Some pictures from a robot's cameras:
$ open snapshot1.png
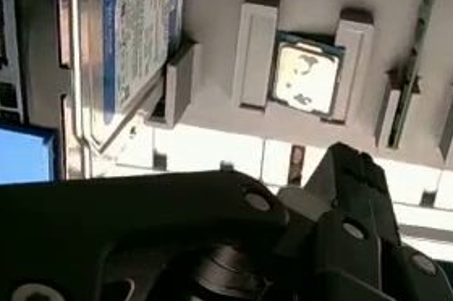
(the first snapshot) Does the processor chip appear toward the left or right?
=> Right
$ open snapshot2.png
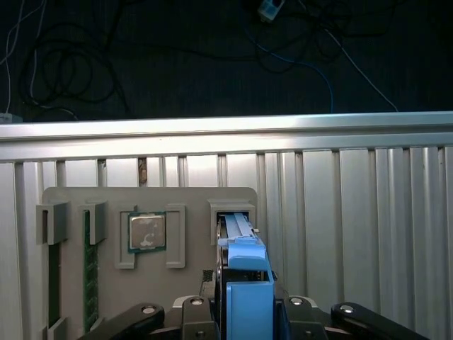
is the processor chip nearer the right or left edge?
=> Left
